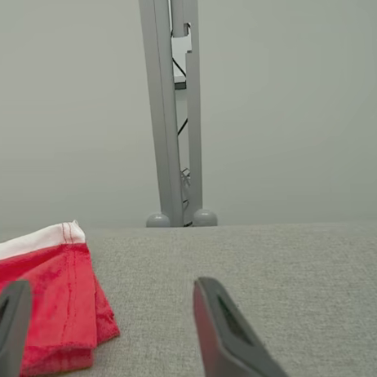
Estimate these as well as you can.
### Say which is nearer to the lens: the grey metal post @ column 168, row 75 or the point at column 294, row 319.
the point at column 294, row 319

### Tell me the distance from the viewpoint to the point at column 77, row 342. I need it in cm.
18.8 centimetres

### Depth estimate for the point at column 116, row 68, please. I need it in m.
0.576 metres

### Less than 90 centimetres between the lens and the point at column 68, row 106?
yes

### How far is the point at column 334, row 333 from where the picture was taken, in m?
0.222 metres

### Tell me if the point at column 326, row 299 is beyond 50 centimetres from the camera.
no

